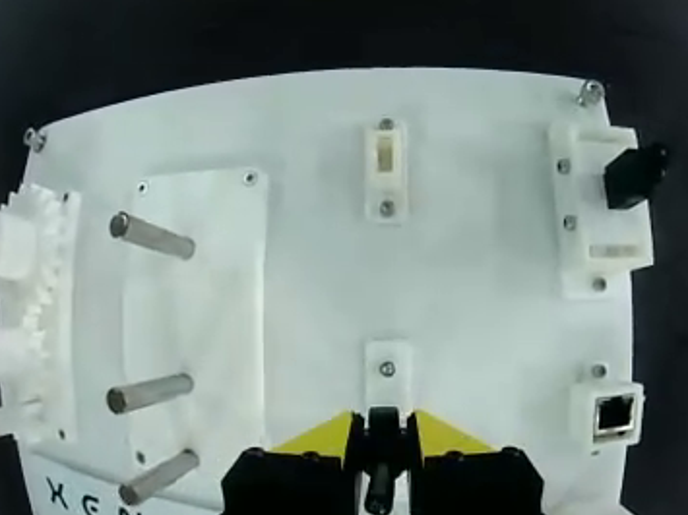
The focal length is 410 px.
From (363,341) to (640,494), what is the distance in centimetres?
14.1

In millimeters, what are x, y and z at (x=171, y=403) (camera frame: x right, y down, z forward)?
(-68, 55, 141)

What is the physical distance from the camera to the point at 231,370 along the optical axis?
14.0cm

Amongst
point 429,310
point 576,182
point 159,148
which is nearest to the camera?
point 576,182

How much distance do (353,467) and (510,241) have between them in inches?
3.75

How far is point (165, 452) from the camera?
0.139 metres

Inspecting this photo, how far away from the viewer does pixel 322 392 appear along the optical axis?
140 millimetres

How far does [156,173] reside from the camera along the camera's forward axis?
0.531 ft

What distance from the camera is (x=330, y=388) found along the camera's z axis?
14.0 centimetres

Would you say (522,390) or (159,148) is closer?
(522,390)

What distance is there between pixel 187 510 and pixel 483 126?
7.69 inches

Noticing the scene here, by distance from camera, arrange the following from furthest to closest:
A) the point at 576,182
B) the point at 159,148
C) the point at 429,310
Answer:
the point at 159,148
the point at 429,310
the point at 576,182

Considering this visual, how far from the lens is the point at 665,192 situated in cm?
13.8

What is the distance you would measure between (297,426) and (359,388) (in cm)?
2.7

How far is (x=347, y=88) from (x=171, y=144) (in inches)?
3.10

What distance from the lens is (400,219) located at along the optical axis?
14.3 centimetres

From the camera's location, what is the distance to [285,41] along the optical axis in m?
0.172

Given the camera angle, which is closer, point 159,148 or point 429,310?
point 429,310

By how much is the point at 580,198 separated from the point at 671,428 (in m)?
0.113

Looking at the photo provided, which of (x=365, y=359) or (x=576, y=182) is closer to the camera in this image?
(x=576, y=182)

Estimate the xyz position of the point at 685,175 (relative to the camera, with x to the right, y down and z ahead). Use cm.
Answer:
(15.4, -4.0, 13.7)

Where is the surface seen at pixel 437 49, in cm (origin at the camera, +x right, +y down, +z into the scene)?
(3.8, -9.2, 16.1)

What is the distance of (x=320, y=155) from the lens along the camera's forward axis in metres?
0.152
